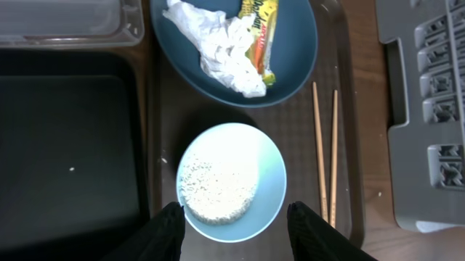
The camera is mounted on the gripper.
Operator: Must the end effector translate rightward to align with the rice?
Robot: no
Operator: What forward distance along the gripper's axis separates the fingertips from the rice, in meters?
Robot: approx. 0.144 m
